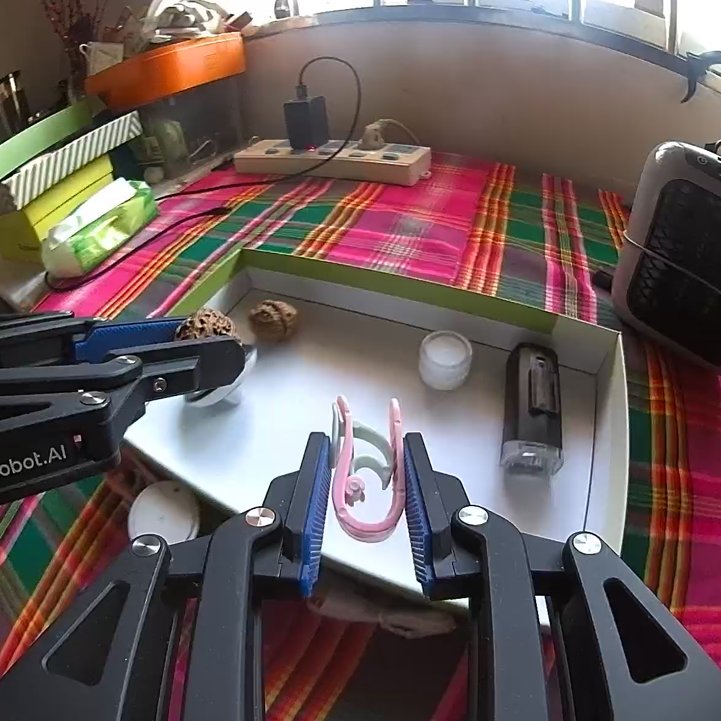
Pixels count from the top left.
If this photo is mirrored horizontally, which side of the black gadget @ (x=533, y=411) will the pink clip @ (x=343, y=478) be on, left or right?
Right.
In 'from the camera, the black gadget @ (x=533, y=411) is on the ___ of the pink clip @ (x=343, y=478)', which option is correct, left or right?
Right.
